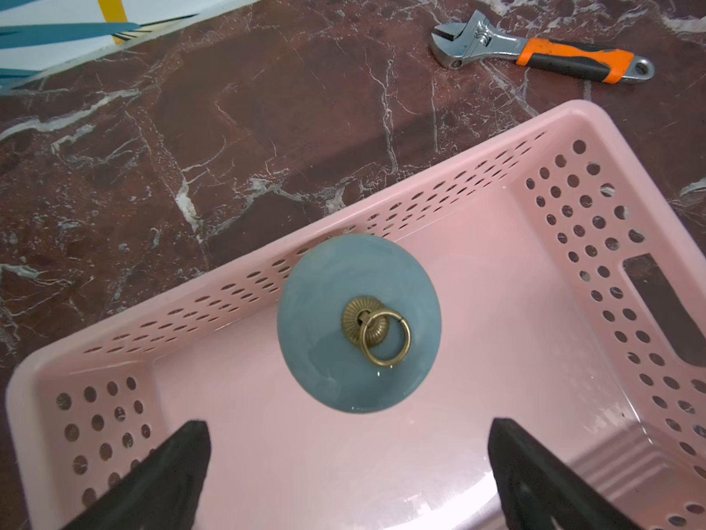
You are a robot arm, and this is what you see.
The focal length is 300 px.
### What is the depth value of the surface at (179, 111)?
25.6 cm.

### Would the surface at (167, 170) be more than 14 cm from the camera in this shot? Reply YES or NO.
YES.

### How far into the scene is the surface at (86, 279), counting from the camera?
22.5 cm.

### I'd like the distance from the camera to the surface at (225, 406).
20.9 cm.

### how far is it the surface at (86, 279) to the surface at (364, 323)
23.1 cm.

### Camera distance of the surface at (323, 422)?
21.1 cm.

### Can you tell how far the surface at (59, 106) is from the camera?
25.2 cm.

